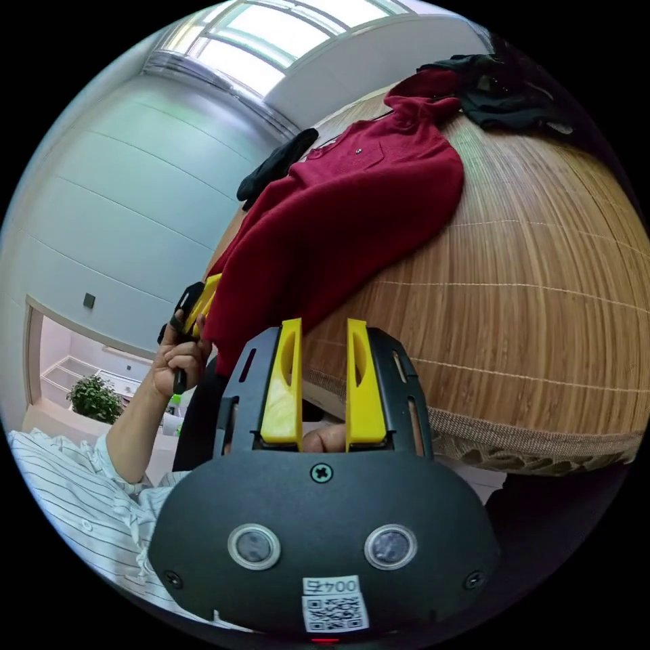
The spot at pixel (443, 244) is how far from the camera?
Around 169 millimeters.
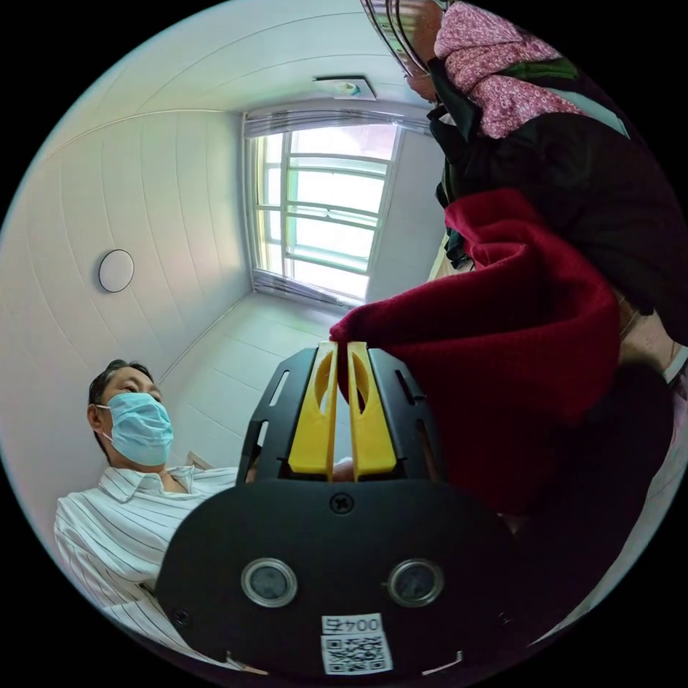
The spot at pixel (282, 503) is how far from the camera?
Around 43 millimeters.
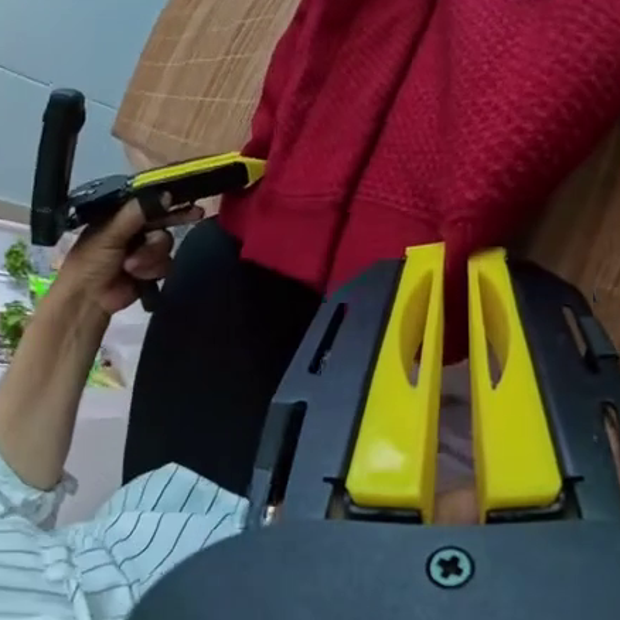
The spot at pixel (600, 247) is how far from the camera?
Around 194 millimeters.
